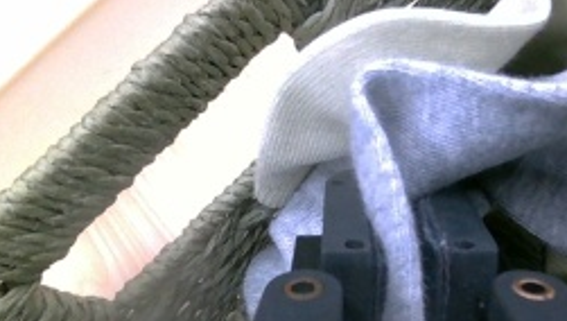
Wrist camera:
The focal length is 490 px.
What's the camera depth reading for the spot at (107, 75)? Roughly is fine. Say it as you would aloud. Twenty-one centimetres
Which is nearer to the camera, would you say: the spot at (107, 220) or the spot at (10, 261)? The spot at (10, 261)
Find the distance between the spot at (25, 172) and the spot at (107, 75). Roughly is fine. Say it as you would aloud. Twelve centimetres
Of the spot at (25, 172) and the spot at (59, 107), is the latter farther from the camera? Yes
